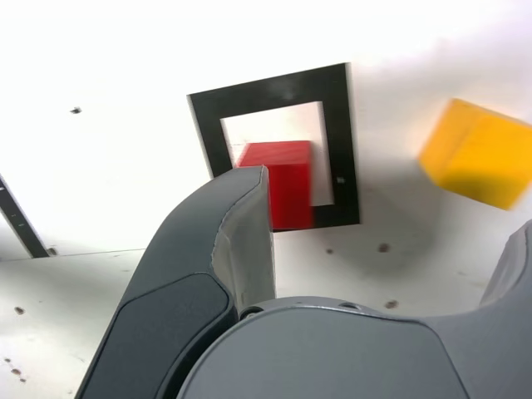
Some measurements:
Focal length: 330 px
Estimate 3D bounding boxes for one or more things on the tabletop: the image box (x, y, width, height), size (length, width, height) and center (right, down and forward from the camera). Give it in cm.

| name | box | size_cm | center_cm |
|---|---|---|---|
| red block | [238, 141, 75, 88] | [4.0, 3.8, 4.4] | [0.7, -1.2, 19.6] |

